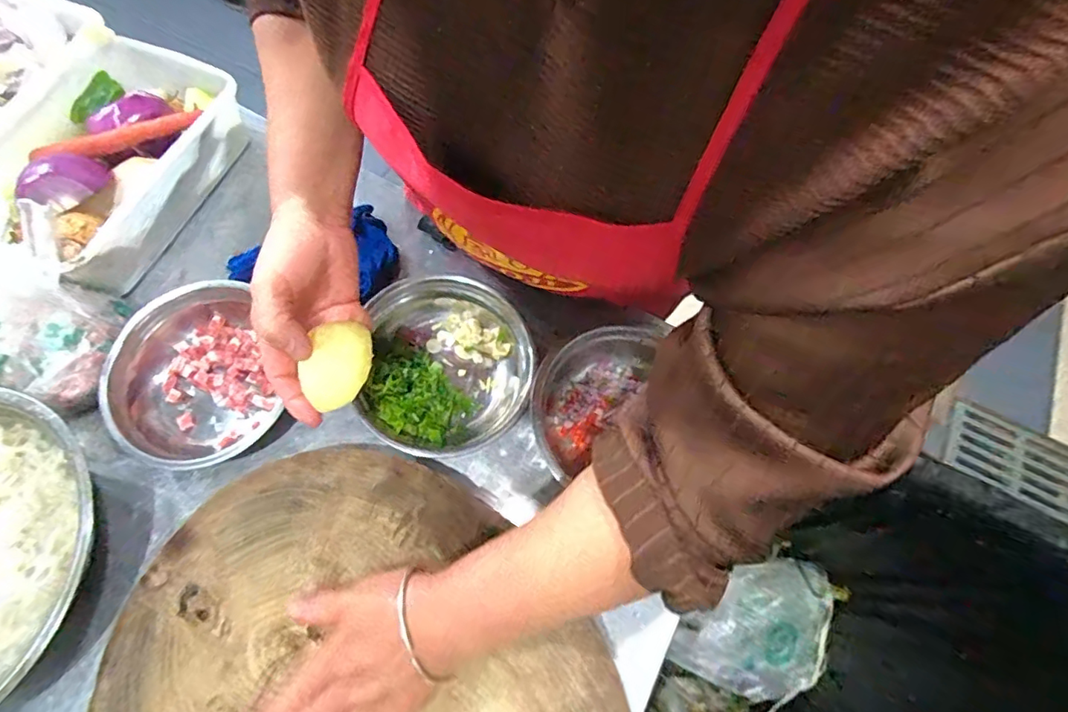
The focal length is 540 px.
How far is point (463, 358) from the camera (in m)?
0.519
